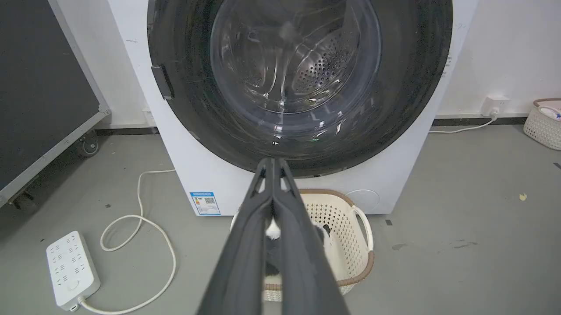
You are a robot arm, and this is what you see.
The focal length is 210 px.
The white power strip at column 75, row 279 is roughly 113 millimetres across.
